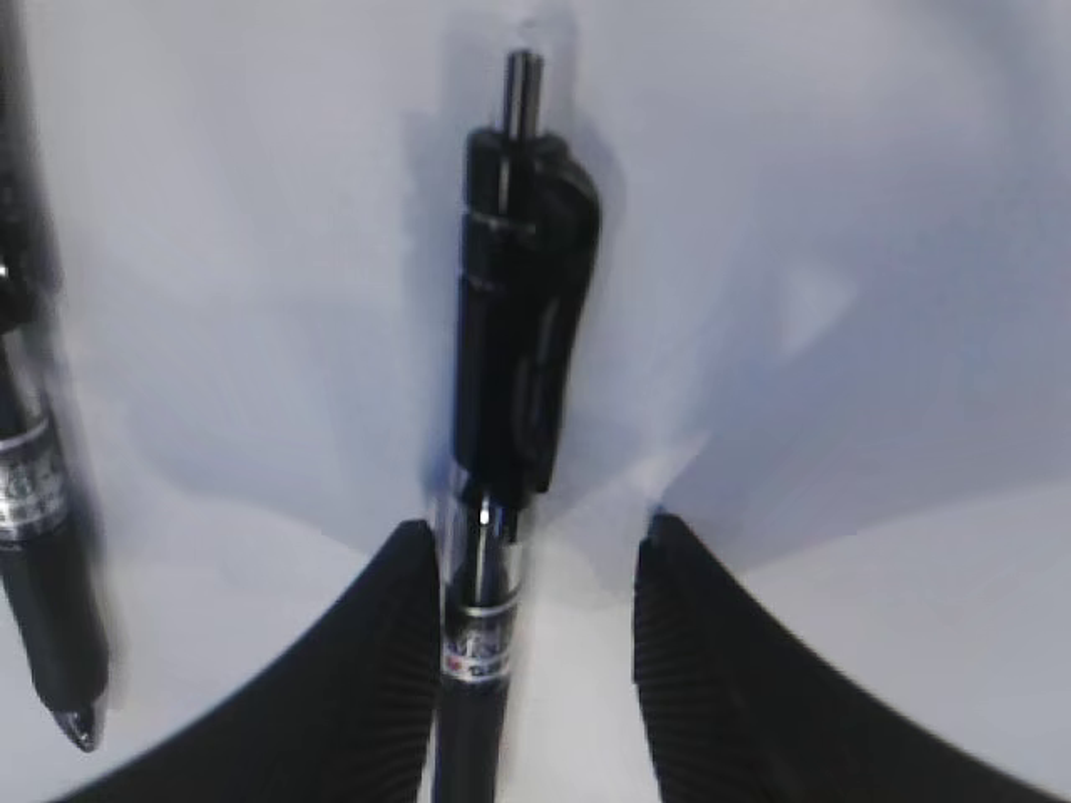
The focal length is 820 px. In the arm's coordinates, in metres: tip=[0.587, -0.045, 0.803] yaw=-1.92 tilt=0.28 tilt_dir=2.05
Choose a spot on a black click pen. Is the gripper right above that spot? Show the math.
Black click pen: at (529, 230)
Where the gripper would land: (531, 542)
Error right in the picture ≈ 0.000 m
Error up in the picture ≈ 0.051 m
Picture right, in the arm's axes = (cos(yaw), sin(yaw)) = (cos(-1.92), sin(-1.92)) = (-0.342, -0.940)
Picture up, in the arm's axes = (-sin(yaw), cos(yaw)) = (0.940, -0.342)
Move = error right · picture right + error up · picture up = 0.000 · (-0.342, -0.940) + 0.051 · (0.940, -0.342) = (0.048, -0.017) m
New position = tip + move = (0.587, -0.045) + (0.048, -0.017) = (0.635, -0.062) m
Distance to move = √(0.048² + (-0.017)²) = 0.051 m
Lined up (within 0.02 m)? 0.051 ≥ 0.02, so no
